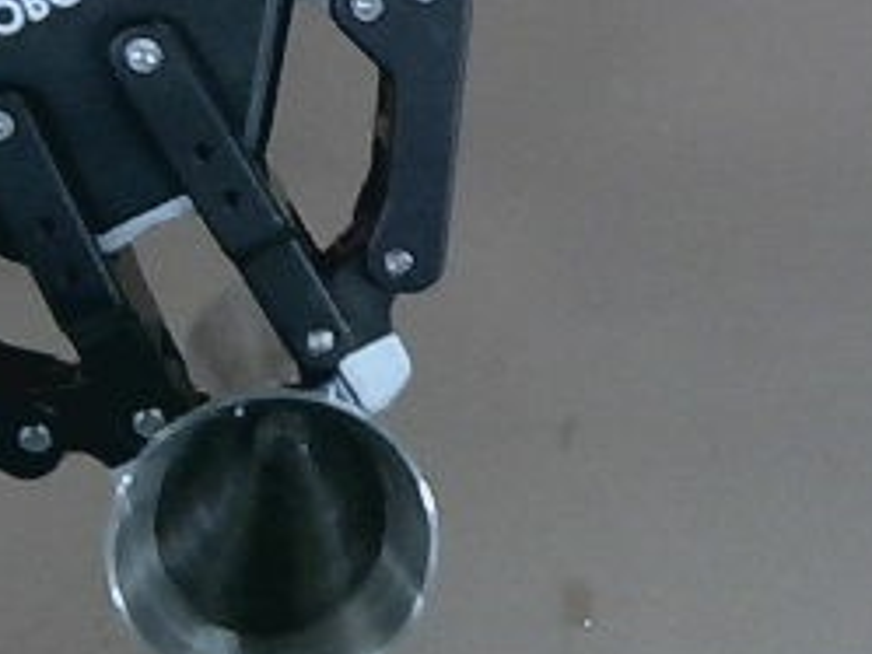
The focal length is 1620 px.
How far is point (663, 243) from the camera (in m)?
0.51
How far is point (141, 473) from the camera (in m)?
0.23
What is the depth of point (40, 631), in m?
0.45
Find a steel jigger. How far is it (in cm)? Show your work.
Position in the image: (274, 519)
Edges: (161, 433), (381, 653)
Size in the image = √((381 − 161)² + (653 − 433)²) = 311 px
True size ≈ 4.9 cm
Distance from the camera = focal length × true size ÷ size in the image = 1620 × 4.9 ÷ 311 = 25.5 cm
